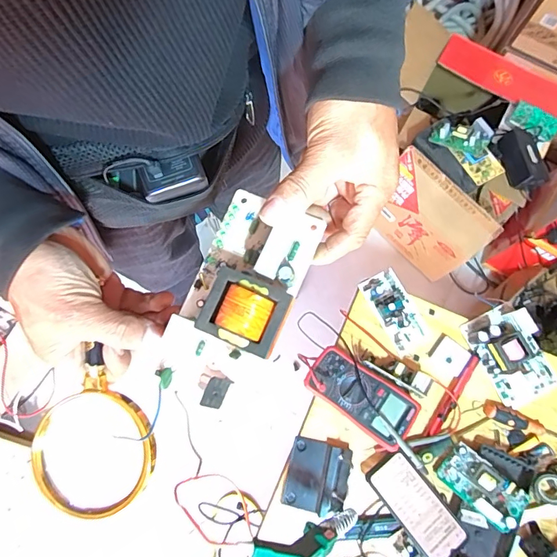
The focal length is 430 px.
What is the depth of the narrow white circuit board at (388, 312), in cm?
75.9
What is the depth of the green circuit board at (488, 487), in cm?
67.5
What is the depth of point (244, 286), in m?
0.286
